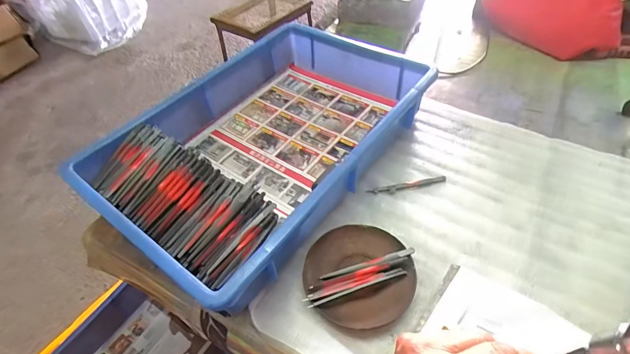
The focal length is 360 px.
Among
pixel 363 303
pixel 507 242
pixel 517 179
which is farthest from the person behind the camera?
pixel 517 179

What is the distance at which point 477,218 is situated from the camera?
0.425 m

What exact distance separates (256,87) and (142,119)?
213 millimetres

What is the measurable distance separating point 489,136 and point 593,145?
0.462 feet

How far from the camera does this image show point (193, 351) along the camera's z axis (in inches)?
24.28

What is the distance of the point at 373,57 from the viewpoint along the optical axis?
0.553 m

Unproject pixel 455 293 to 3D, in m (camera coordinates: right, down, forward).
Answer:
(0.123, 0.101, 0.310)

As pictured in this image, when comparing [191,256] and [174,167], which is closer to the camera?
[191,256]

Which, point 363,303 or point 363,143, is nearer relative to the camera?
point 363,303

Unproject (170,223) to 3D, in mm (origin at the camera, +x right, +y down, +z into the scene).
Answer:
(-161, 51, 395)

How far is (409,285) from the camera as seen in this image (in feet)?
1.200

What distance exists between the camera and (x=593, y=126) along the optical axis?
1.709 feet

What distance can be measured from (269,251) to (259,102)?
335 millimetres

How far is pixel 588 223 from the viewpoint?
408 millimetres

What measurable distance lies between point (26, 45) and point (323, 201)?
6.541 ft

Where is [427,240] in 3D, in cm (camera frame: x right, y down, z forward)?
(12.9, 7.2, 40.7)

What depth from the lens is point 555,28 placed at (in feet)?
2.048

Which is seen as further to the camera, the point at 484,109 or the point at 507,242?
the point at 484,109

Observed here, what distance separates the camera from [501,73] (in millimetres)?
616

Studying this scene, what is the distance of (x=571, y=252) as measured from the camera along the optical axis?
38.6 cm

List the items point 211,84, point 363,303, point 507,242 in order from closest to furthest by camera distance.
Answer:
point 363,303 < point 507,242 < point 211,84

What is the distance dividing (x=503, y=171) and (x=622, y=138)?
0.192 meters

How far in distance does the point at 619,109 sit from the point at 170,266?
65.2cm
